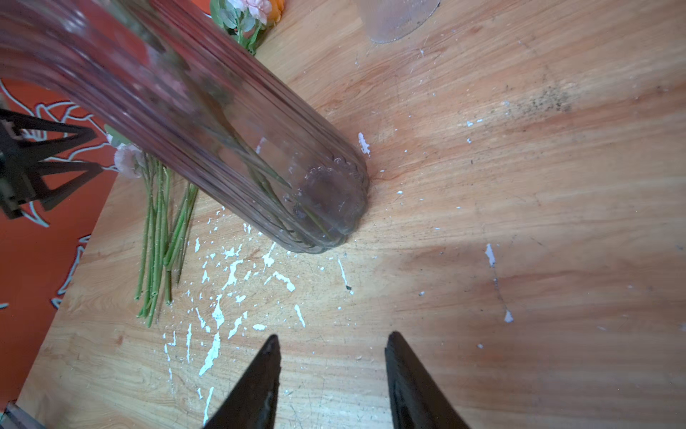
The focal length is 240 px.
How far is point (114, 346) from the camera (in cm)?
34.3
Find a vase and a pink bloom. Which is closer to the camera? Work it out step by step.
Vase: at (141, 60), depth ~ 8.9 cm
Pink bloom: at (129, 161), depth ~ 47.2 cm
Comparison: 8.9 < 47.2
Closer: vase
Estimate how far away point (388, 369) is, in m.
0.094
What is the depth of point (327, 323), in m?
0.188
